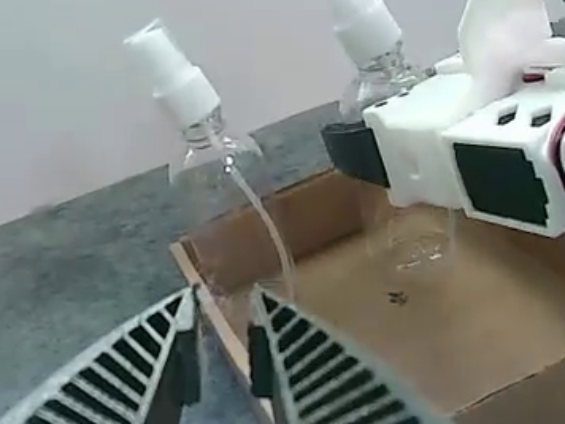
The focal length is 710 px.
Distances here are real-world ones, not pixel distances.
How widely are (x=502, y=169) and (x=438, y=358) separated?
4.41 inches

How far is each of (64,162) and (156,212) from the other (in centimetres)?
7.8

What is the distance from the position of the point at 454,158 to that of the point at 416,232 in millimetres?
125

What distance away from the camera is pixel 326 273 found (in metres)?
0.360

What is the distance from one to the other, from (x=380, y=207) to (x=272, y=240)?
5.9 centimetres

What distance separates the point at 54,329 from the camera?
1.220 feet

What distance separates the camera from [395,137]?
253 millimetres

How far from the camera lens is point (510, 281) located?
0.330 m

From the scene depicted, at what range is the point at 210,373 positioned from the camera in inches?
12.66

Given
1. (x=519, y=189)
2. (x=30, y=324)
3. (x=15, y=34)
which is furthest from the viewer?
(x=15, y=34)

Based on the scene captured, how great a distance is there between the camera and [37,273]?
1.373ft

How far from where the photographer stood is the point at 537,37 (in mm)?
231

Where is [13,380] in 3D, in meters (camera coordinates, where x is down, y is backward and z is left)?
(0.083, -0.346, 0.132)

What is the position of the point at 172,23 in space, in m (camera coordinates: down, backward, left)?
(-0.120, -0.450, 0.070)

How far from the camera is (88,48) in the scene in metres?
0.440

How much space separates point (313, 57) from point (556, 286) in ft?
0.793

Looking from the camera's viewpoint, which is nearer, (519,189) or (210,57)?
(519,189)

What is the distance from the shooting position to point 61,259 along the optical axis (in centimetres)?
42.5

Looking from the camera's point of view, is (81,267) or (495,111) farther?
(81,267)

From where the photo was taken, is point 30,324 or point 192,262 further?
point 30,324

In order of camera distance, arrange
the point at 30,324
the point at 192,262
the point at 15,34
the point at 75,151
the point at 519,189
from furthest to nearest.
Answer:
1. the point at 75,151
2. the point at 15,34
3. the point at 30,324
4. the point at 192,262
5. the point at 519,189

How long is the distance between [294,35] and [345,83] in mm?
55

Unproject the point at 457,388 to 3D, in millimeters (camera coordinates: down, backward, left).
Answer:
(69, -288, -68)
